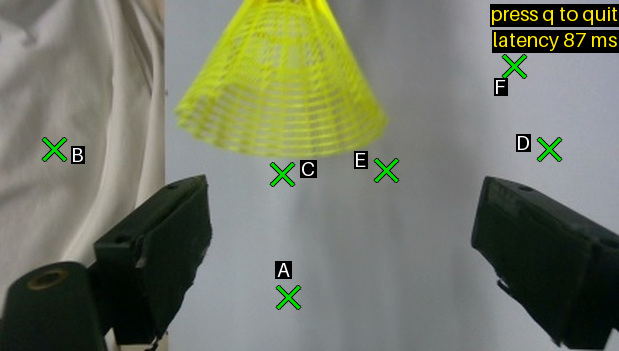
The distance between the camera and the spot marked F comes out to 0.21 meters.
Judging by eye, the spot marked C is 0.20 meters from the camera.
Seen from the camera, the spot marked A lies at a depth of 0.19 meters.
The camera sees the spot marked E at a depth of 0.20 meters.
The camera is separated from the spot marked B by 0.20 meters.
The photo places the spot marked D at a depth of 0.20 meters.
